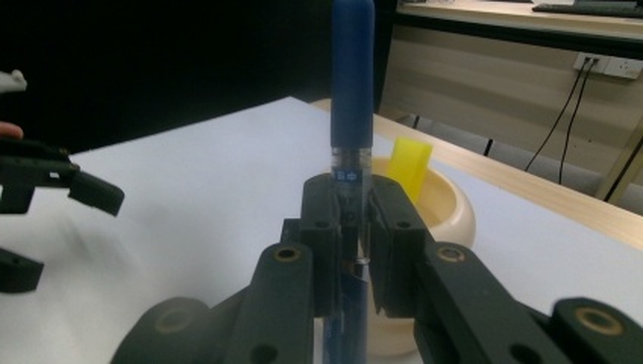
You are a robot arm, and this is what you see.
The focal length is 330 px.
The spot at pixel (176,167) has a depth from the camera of 40.3 cm.
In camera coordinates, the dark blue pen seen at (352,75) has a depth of 8.5 cm.
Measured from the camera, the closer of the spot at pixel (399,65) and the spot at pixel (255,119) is the spot at pixel (255,119).
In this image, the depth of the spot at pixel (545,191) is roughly 40.0 cm.
